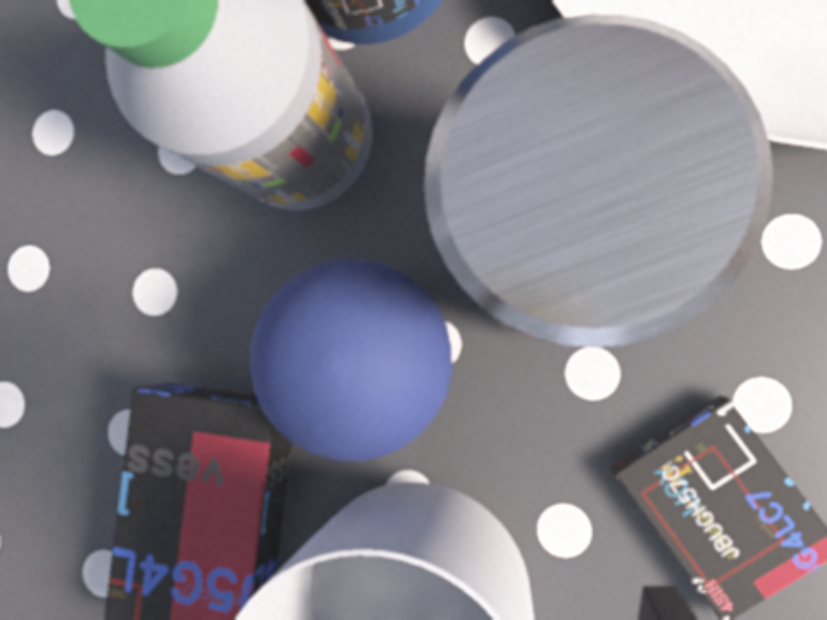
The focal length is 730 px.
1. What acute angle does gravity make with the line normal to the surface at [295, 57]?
58 degrees
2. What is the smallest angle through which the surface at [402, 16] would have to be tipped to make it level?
90 degrees
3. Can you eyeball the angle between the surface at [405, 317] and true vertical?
40 degrees
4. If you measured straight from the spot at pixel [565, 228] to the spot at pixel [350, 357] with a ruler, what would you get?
7.8 cm
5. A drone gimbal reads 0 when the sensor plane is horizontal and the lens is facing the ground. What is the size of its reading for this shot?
8 degrees
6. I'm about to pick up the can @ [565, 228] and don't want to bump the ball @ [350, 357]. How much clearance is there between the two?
1.1 cm
